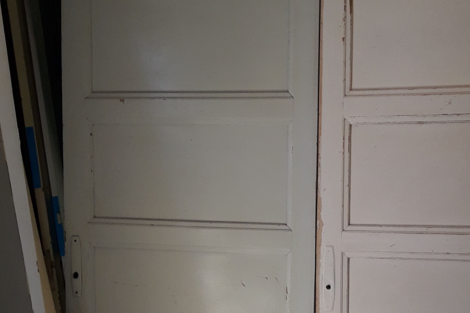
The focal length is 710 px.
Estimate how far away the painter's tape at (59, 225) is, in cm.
240.0
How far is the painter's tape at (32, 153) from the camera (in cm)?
230.0
